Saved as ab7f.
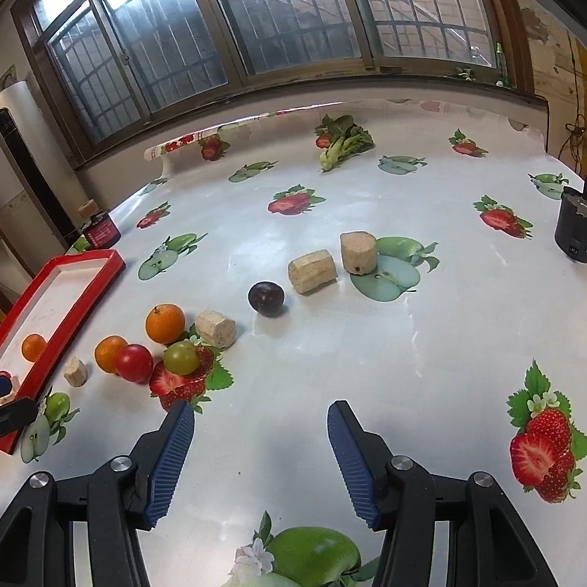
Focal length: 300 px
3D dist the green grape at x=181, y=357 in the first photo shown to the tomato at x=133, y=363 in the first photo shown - 4.2 cm
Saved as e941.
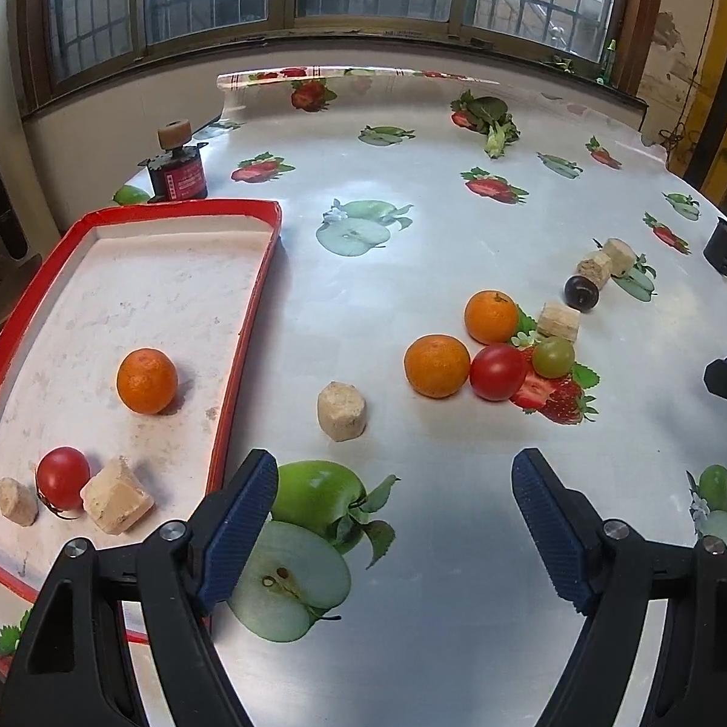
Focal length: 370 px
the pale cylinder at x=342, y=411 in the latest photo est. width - 2.4 cm
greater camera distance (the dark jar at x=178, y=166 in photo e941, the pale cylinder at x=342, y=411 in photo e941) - The dark jar
